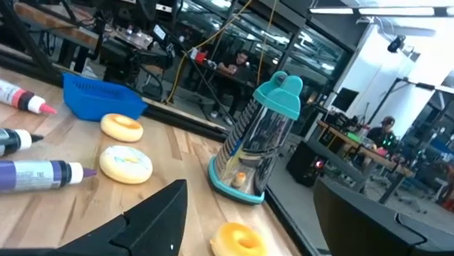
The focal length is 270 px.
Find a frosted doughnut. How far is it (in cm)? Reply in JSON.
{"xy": [125, 163], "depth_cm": 41.2}
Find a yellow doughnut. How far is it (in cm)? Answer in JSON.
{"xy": [237, 246], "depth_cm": 35.5}
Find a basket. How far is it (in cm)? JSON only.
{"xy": [100, 99], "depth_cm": 53.3}
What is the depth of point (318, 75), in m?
4.816
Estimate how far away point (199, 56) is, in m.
4.240
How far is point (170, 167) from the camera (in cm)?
53.0
